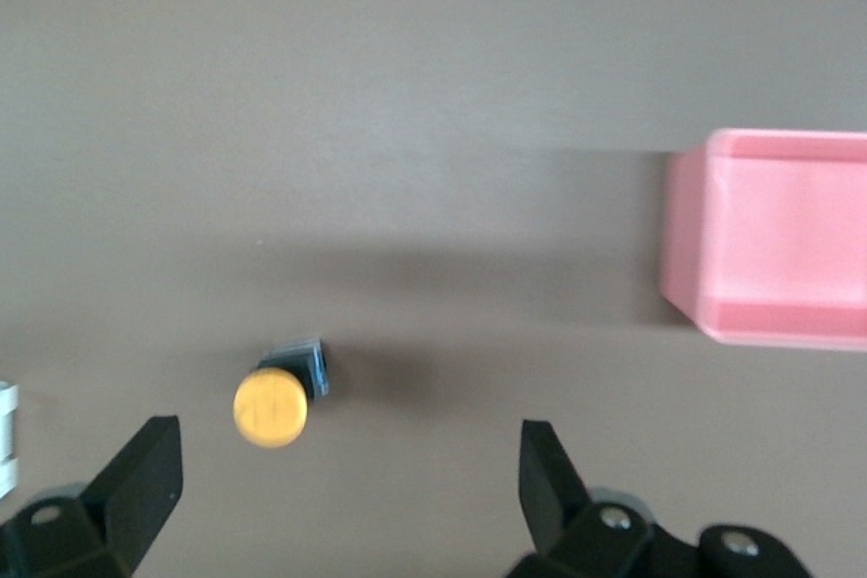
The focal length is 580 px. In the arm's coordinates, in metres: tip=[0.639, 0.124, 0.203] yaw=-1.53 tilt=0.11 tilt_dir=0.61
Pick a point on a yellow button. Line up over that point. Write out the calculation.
Yellow button: pixel (268, 398)
Going straight down, the gripper lands at: (393, 308)
Error right in the image ~ -0.061 m
Error up in the image ~ -0.035 m
Image right, in the arm's axes = (cos(yaw), sin(yaw)) = (cos(-1.53), sin(-1.53)) = (0.041, -0.999)
Image up, in the arm's axes = (-sin(yaw), cos(yaw)) = (0.999, 0.041)
Move = error right * image right + error up * image up = -0.061 * (0.041, -0.999) + (-0.035) * (0.999, 0.041) = (-0.037, 0.060) m
Goal = tip + move = (0.639, 0.124) + (-0.037, 0.060) = (0.602, 0.184) m
Length of the move = sqrt((-0.037)**2 + 0.060**2) = 0.070 m
Lined up to begin with (within 0.02 m)? 0.070 >= 0.02, so no
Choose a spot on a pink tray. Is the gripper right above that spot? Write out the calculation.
Pink tray: pixel (766, 215)
Going straight down, the gripper lands at: (393, 308)
Error right in the image ~ 0.237 m
Error up in the image ~ 0.057 m
Image right, in the arm's axes = (cos(yaw), sin(yaw)) = (cos(-1.53), sin(-1.53)) = (0.041, -0.999)
Image up, in the arm's axes = (-sin(yaw), cos(yaw)) = (0.999, 0.041)
Move = error right * image right + error up * image up = 0.237 * (0.041, -0.999) + 0.057 * (0.999, 0.041) = (0.067, -0.234) m
Goal = tip + move = (0.639, 0.124) + (0.067, -0.234) = (0.706, -0.110) m
Length of the move = sqrt(0.067**2 + (-0.234)**2) = 0.243 m
Lined up (within 0.02 m)? 0.243 >= 0.02, so no
